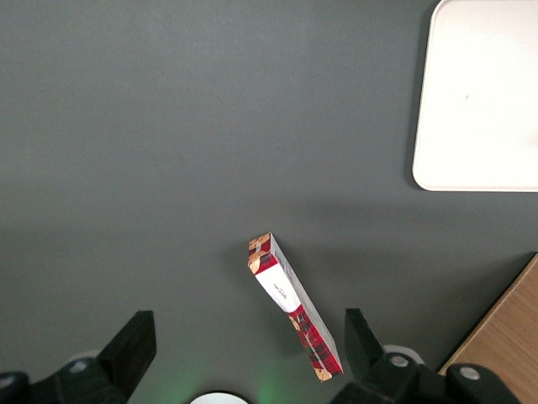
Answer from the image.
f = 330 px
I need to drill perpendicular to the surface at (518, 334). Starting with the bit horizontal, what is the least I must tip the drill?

Around 3 deg.

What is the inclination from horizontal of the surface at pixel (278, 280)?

Around 7 deg.

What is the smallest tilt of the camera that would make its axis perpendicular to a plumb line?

Around 74 deg.

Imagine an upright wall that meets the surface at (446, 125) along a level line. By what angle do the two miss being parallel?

Around 89 deg.

